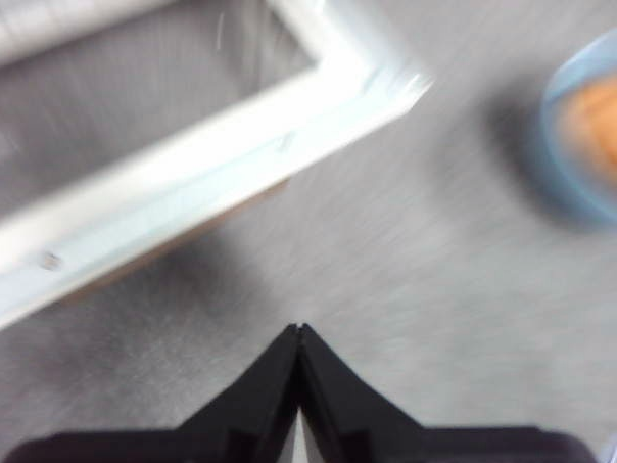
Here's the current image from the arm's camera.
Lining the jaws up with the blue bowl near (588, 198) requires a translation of 0.169 m to the right and 0.002 m up.
